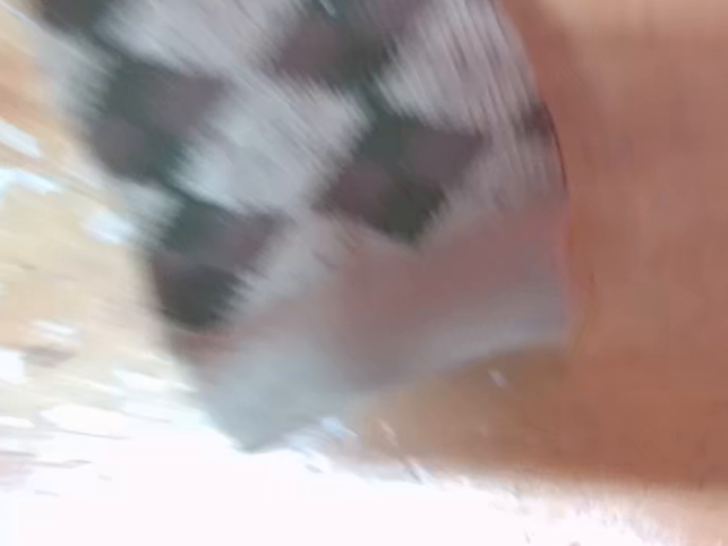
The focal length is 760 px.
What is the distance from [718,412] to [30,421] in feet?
0.47

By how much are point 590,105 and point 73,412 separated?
123 millimetres

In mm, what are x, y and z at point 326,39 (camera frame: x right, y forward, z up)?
(-7, 154, 45)

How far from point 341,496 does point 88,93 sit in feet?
0.31

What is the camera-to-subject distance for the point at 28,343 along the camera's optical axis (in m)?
0.17

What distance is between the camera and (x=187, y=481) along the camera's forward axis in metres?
0.17

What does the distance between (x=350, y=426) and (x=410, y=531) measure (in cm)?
2.3

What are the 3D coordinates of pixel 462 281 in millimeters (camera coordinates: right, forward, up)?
(20, 153, -1)

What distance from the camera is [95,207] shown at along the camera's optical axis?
169 millimetres

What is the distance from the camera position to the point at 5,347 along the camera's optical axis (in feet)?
0.58

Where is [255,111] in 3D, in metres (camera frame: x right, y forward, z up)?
(-0.022, 0.159, 0.032)

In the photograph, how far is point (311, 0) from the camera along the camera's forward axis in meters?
0.15

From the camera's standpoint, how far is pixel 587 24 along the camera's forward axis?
0.14 m

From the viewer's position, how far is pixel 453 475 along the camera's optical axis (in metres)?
0.16

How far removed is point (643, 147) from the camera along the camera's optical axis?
142 mm

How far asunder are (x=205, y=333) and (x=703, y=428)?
4.02 inches

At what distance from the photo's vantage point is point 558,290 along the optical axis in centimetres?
14.9
